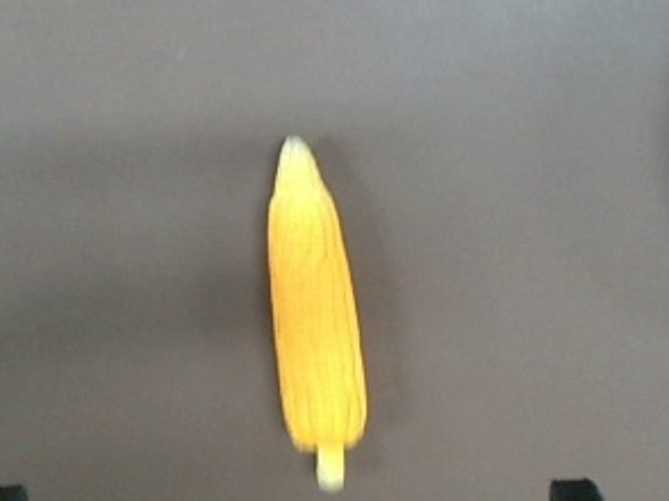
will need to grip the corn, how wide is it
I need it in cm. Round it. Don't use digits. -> Four centimetres.
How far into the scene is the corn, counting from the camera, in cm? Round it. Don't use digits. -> Forty-nine centimetres.
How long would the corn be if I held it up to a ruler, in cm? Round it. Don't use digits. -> Twenty-one centimetres.
